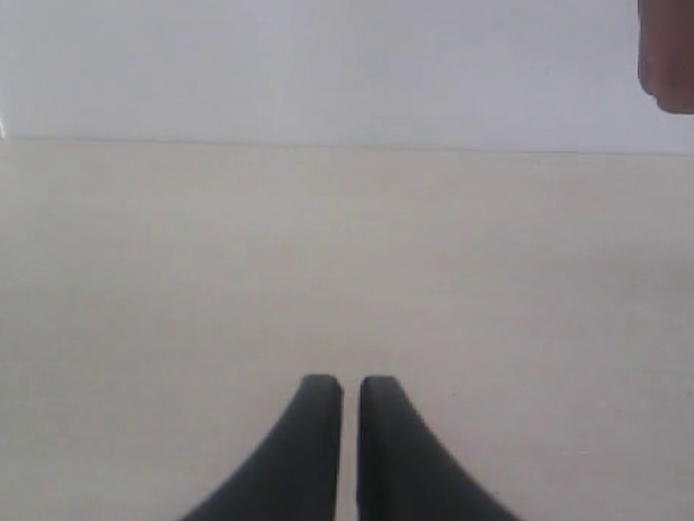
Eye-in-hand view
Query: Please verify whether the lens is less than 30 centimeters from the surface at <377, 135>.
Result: no
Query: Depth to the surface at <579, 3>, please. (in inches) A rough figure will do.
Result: Estimated at 24 inches.
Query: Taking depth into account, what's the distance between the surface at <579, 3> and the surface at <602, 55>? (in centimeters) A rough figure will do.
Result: It comes to 5 centimeters.
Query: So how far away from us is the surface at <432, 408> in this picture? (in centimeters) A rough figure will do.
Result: The surface at <432, 408> sits about 41 centimeters away.
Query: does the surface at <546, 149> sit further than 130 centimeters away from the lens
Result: no
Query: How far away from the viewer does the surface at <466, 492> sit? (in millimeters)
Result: About 81 millimeters.
